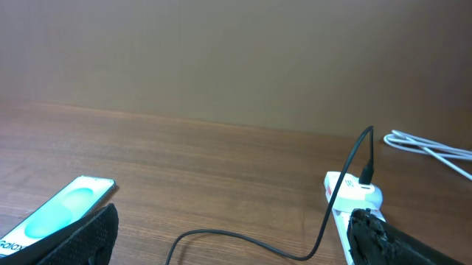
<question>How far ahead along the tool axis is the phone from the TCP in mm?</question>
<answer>206 millimetres</answer>
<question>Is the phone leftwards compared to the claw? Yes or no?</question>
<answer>yes</answer>
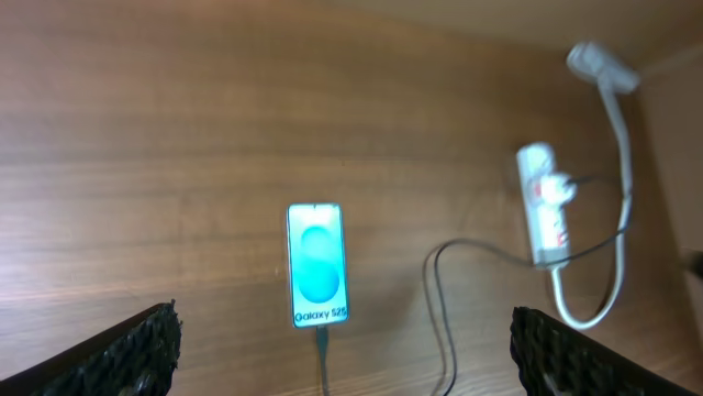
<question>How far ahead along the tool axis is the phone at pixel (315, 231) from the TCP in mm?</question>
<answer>312 millimetres</answer>
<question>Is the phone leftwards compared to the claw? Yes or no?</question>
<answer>yes</answer>
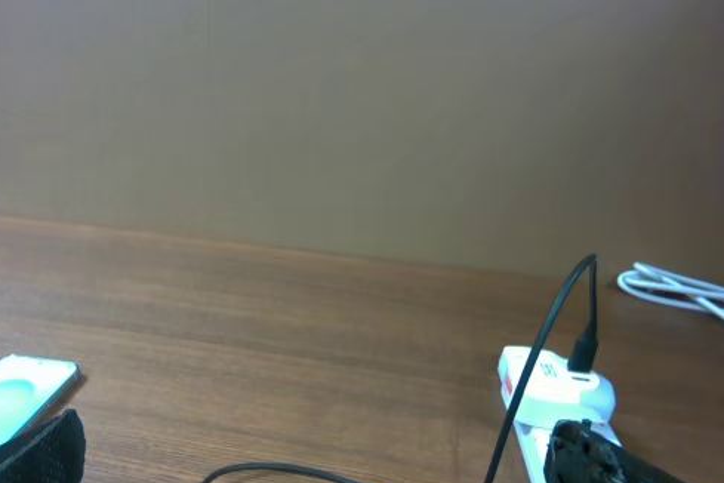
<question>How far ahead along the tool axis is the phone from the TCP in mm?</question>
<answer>198 millimetres</answer>
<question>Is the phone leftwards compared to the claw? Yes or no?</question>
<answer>yes</answer>
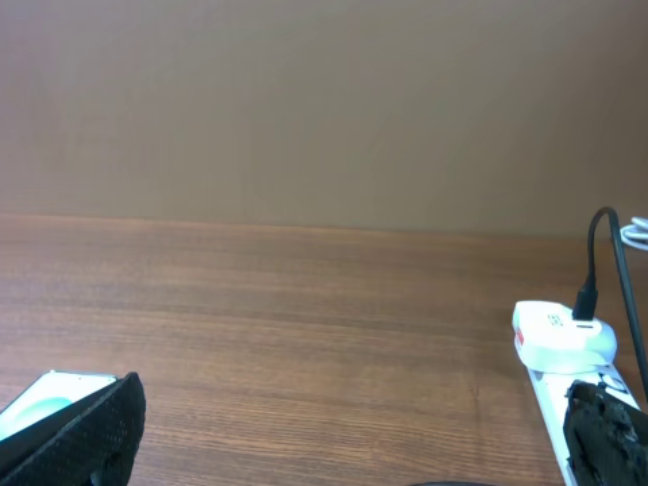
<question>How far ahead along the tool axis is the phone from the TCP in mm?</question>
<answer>186 millimetres</answer>
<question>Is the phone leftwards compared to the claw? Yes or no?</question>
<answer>yes</answer>
